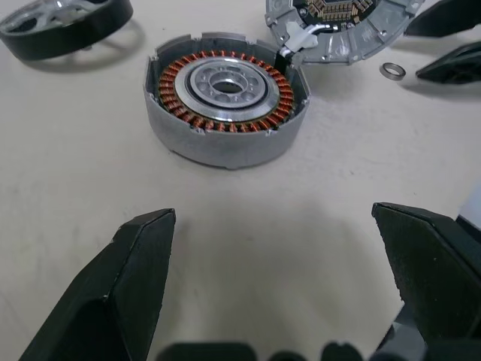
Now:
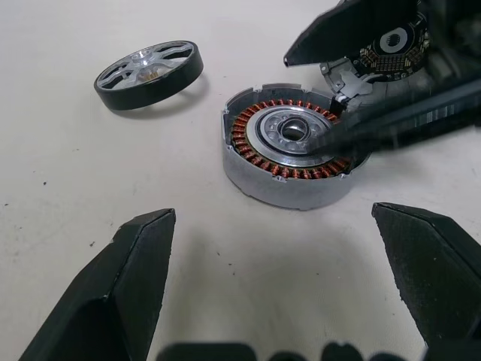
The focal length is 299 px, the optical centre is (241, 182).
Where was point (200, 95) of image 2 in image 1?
[134, 47]
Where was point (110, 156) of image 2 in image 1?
[21, 114]
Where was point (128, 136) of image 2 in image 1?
[46, 92]
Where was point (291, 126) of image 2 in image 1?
[227, 79]
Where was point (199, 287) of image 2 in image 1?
hidden
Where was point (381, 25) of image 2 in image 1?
out of view
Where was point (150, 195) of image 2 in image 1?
[67, 157]
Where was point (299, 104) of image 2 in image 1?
[238, 56]
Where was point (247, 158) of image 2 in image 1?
[173, 112]
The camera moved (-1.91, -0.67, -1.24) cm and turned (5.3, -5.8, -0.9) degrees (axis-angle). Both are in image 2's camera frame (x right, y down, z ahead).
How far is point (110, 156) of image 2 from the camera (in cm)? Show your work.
Match in image 1: (21, 114)
Lens distortion: small
With the camera's turn undone = (21, 114) rotated by (-5.3, 5.8, 0.9) degrees = (68, 143)
Parallax in x = 68 - 110 = -42 px
Pixels from centre = 68 - 241 = -173 px
Depth = (focal length · move right - pixels from centre · move ahead) / parallax = (299 · (-1.91) - (-173) · (-1.24)) / (-42) = (-571.09 - 214.52) / (-42) = -785.61 / (-42) = 18.7 cm
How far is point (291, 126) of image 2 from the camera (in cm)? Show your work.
Match in image 1: (227, 79)
Lens distortion: small
With the camera's turn undone = (227, 79) rotated by (-5.3, 5.8, 0.9) degrees = (259, 109)
Parallax in x = 259 - 291 = -32 px
Pixels from centre = 259 - 241 = 18 px
Depth = (focal length · move right - pixels from centre · move ahead) / parallax = (299 · (-1.91) - 18 · (-1.24)) / (-32) = (-571.09 - (-22.32)) / (-32) = -548.77 / (-32) = 17.1 cm
